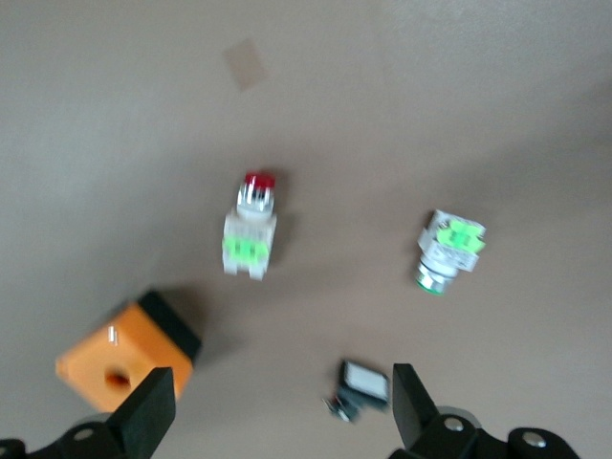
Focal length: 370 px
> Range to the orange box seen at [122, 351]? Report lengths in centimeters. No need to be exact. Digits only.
29
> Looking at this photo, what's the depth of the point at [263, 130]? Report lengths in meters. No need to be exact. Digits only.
0.28
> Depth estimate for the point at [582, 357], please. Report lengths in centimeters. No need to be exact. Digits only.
34
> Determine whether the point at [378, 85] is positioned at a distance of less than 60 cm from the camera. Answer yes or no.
Yes.
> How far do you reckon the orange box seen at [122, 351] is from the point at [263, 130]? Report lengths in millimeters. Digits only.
202
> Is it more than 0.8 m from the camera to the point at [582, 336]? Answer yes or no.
No.
